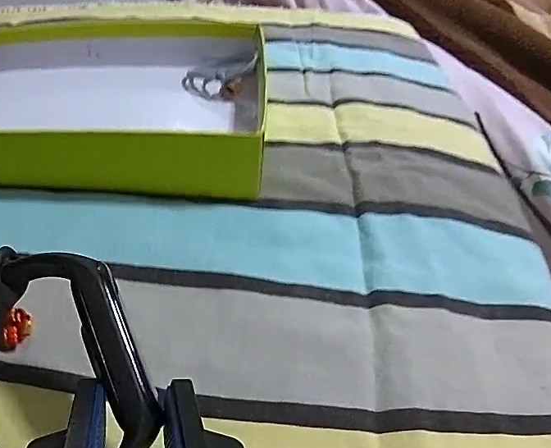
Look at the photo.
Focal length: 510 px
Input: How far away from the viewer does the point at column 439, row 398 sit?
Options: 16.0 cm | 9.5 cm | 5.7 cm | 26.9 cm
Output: 16.0 cm
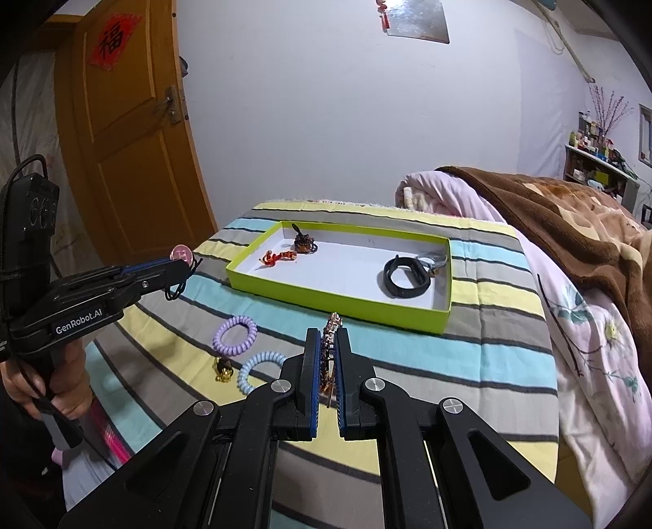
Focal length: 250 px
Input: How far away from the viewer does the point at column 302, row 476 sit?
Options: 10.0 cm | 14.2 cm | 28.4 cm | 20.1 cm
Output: 14.2 cm
